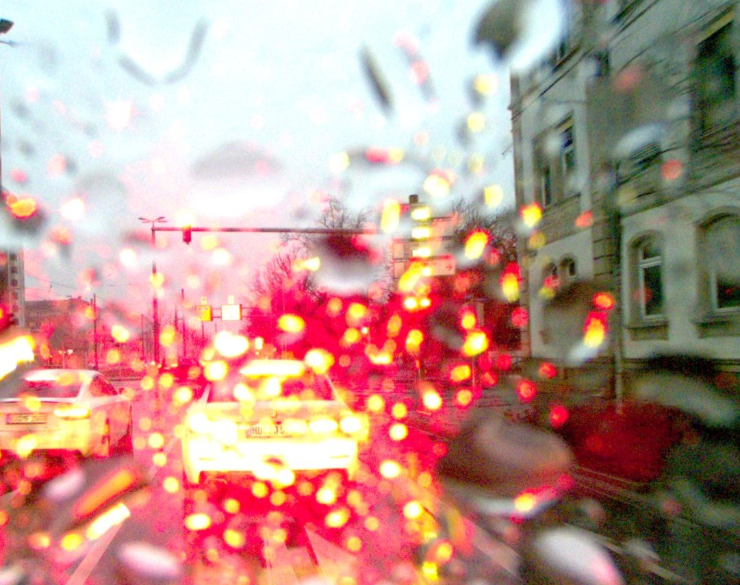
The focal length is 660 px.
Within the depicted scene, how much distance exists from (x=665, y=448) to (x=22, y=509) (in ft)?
26.2

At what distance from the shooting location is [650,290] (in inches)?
703

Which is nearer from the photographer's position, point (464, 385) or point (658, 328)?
point (658, 328)

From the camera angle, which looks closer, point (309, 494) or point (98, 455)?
point (309, 494)

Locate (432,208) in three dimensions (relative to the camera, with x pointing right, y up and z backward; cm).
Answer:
(155, 237, -2073)

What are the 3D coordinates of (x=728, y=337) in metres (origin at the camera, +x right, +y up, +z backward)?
(6.74, -0.97, -14.86)

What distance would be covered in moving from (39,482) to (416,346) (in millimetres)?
5124

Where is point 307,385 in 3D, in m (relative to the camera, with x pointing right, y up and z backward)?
(-0.64, -0.87, -6.29)

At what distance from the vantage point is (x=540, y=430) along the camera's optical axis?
10.5m

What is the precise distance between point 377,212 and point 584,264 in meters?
5.77

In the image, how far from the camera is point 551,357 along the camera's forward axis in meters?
21.6

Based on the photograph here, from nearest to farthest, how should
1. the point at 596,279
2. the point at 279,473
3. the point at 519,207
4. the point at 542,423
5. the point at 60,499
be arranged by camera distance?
the point at 279,473 < the point at 60,499 < the point at 542,423 < the point at 596,279 < the point at 519,207

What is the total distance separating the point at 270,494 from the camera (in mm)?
6052

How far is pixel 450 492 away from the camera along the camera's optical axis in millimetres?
7326

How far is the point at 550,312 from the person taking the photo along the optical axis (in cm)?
2196

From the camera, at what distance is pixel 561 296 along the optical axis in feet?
68.6

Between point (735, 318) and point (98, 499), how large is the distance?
40.4ft

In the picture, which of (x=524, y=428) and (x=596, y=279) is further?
(x=596, y=279)

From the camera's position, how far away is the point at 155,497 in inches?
228

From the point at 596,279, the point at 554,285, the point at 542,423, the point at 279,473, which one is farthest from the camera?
the point at 554,285

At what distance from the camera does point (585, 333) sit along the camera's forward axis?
19.8 meters

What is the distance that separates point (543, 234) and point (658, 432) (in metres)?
12.9

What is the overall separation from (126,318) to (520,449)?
40354 millimetres
